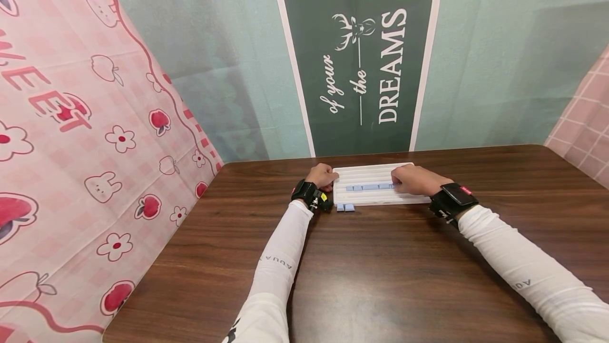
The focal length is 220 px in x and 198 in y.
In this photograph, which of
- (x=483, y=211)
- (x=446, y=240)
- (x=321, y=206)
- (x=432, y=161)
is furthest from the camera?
(x=432, y=161)

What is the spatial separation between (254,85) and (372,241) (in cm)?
53.6

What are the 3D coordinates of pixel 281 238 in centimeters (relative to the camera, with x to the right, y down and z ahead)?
(-3.5, 14.5, 43.1)

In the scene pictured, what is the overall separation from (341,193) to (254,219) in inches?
9.57

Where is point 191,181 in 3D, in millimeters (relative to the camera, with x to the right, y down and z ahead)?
(-332, 34, 669)

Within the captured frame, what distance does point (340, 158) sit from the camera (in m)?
0.741

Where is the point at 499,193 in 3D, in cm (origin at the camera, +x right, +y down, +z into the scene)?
(46.3, 5.6, 50.8)

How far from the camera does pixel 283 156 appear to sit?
0.782 m

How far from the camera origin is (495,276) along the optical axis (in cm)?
37.2

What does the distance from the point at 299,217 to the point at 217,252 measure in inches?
8.69

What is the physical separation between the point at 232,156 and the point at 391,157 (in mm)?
555

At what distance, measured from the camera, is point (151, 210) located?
0.536 m

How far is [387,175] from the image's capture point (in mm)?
608

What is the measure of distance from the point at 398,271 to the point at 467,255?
0.441ft

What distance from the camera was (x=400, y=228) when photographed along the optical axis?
0.479 meters

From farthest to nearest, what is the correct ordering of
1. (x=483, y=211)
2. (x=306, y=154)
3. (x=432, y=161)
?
(x=306, y=154) > (x=432, y=161) > (x=483, y=211)

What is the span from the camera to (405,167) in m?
0.496

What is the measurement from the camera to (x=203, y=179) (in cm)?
73.2

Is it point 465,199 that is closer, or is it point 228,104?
point 465,199

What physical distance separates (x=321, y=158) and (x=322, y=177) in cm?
20.6

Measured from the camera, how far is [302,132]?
27.75 inches

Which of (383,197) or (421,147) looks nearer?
(383,197)
